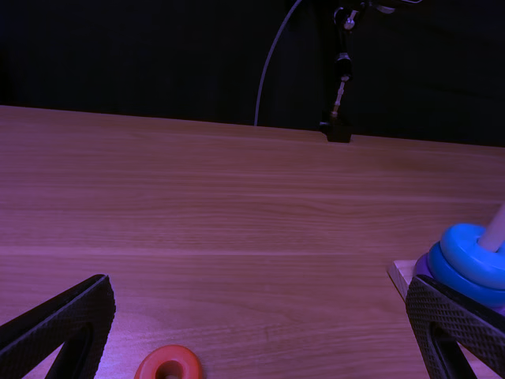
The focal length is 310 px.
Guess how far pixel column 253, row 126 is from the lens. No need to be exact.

62 cm, roughly.

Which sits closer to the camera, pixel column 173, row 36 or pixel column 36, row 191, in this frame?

Pretty sure it's pixel column 36, row 191.

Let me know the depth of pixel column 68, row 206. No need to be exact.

I'd estimate 34 cm.

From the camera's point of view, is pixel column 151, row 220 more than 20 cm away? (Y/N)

Y

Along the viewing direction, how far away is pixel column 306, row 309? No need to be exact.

Pixel column 306, row 309 sits about 27 cm away.

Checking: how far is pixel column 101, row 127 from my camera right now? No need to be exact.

52 cm or so.

